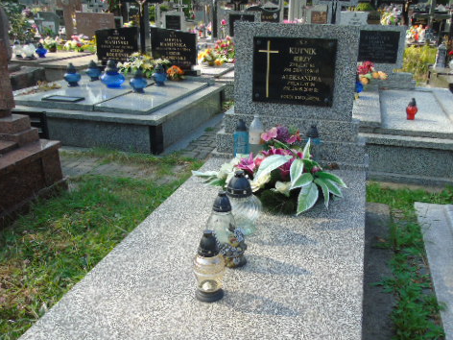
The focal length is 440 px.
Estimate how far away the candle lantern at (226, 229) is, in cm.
171.8
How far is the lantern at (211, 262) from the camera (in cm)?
150.1
